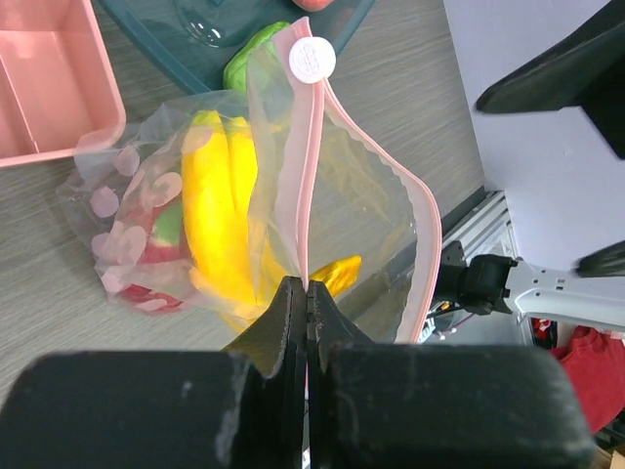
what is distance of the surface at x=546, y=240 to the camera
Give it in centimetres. 81.9 centimetres
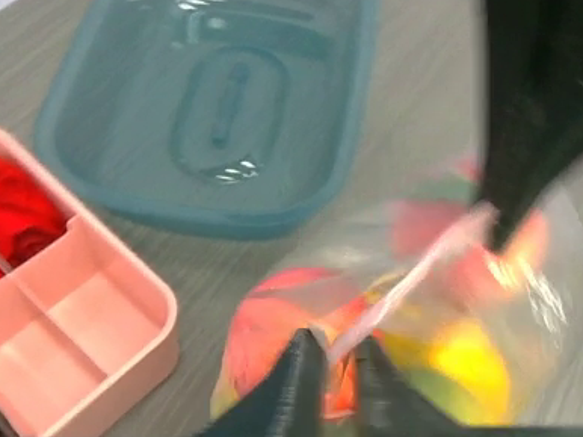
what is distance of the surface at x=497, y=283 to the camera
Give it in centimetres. 21.2 centimetres
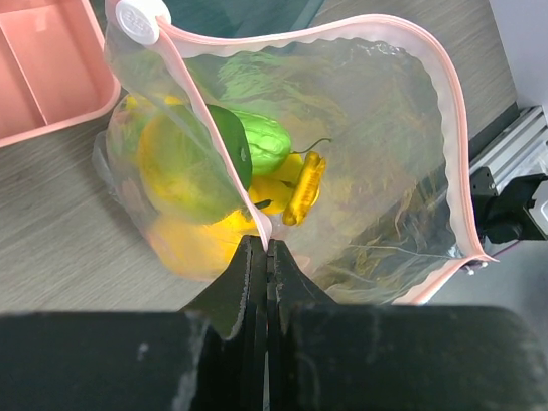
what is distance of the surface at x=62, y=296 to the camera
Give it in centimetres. 38.1 centimetres
